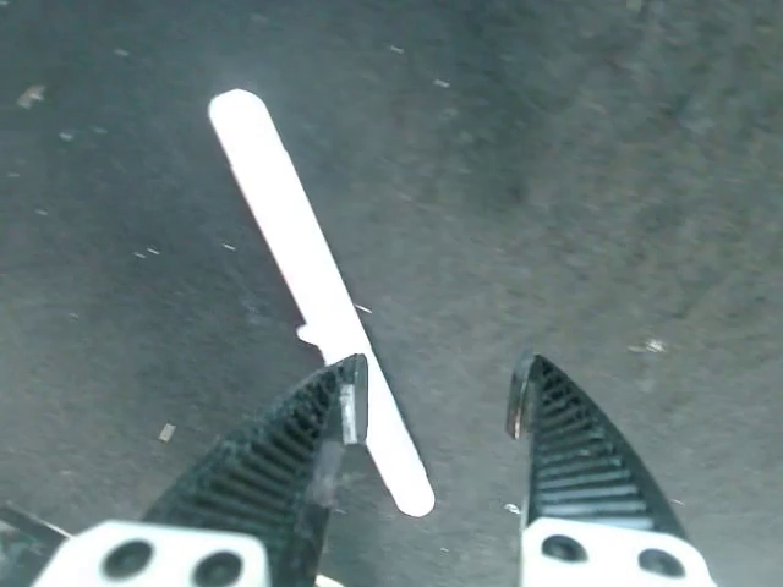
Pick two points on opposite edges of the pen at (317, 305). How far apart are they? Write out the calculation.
Real size: about 1.6 cm
Edges: (301, 313), (348, 293)
Size in the image = sqrt((348 - 301)^2 + (313 - 293)^2) = 51 px
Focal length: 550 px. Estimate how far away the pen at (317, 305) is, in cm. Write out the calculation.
Distance from the camera = focal length * real size / size in the image = 550 * 1.6 / 51 = 17.3 cm
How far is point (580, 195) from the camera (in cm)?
15.4
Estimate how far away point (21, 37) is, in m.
0.143
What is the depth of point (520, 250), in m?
0.162
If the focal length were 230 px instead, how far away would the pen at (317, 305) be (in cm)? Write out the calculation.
Distance from the camera = focal length * real size / size in the image = 230 * 1.6 / 51 = 7.2 cm
